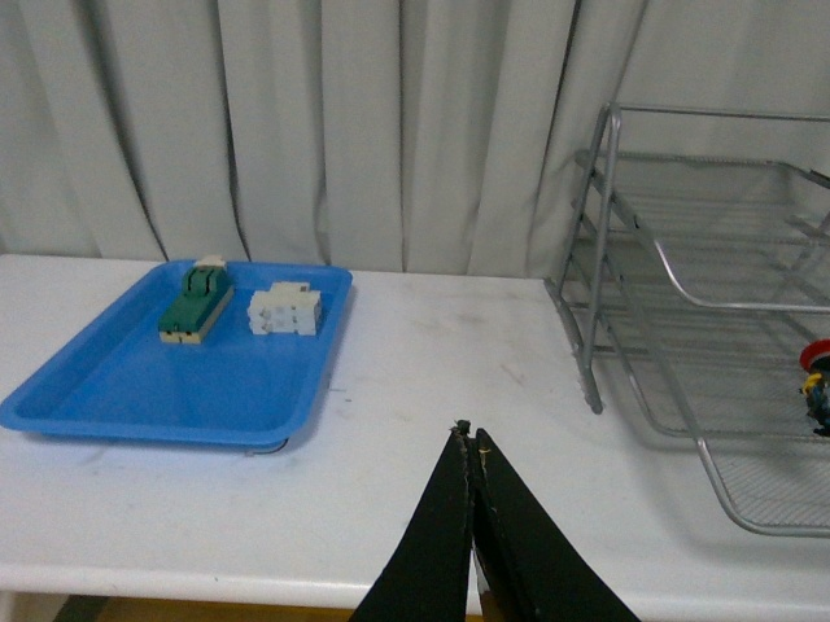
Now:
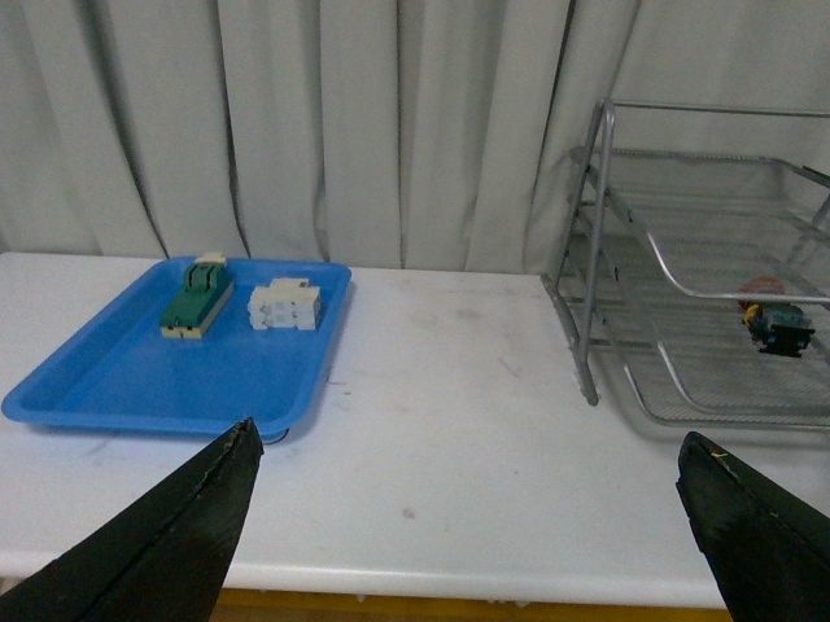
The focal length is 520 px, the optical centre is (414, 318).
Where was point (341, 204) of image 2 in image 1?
[342, 207]
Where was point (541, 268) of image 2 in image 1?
[544, 272]
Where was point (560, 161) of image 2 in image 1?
[565, 164]
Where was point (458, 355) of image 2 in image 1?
[460, 362]
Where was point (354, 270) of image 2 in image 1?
[355, 273]
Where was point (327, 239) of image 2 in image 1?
[328, 242]
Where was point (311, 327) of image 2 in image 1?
[312, 332]
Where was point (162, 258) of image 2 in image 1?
[162, 261]
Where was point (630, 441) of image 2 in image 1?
[635, 451]
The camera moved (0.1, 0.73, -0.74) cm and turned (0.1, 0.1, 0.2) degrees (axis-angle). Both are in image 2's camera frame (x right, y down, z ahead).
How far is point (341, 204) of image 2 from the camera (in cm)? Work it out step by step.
Same point in image 1: (342, 207)
Lens distortion: small
Without the rotation = (342, 207) rotated by (-0.1, -0.1, -0.2) degrees = (341, 208)
Disparity in y = 208 − 204 = 4 px, too small to triangulate
Estimated depth ≈ 68.0 cm
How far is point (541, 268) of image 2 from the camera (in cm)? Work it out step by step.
Same point in image 1: (544, 272)
Lens distortion: small
Without the rotation = (544, 272) rotated by (-0.1, -0.1, -0.2) degrees = (543, 272)
Disparity in y = 272 − 268 = 4 px, too small to triangulate
Estimated depth ≈ 73.3 cm
